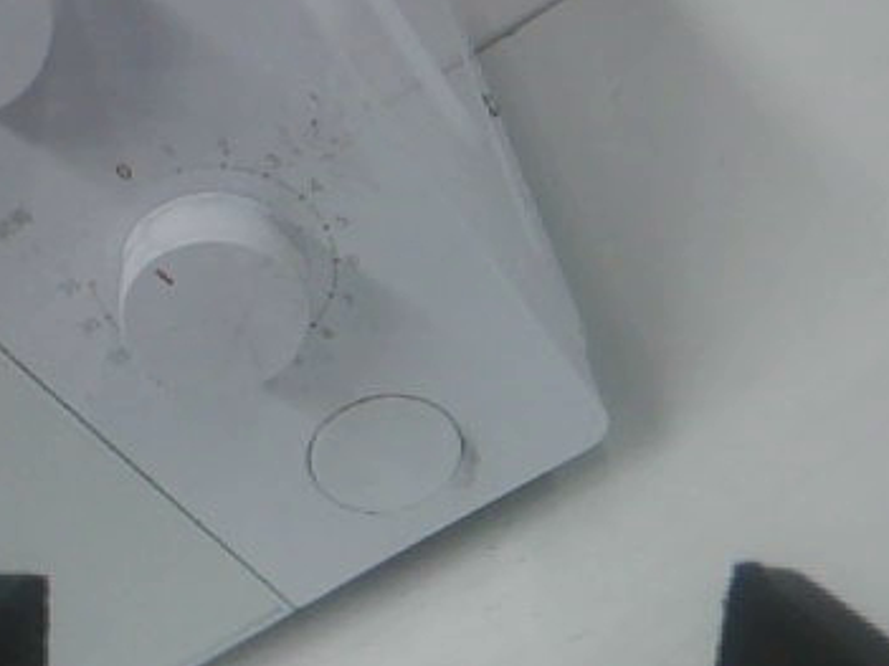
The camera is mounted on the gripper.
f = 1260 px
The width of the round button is 3.6 centimeters.
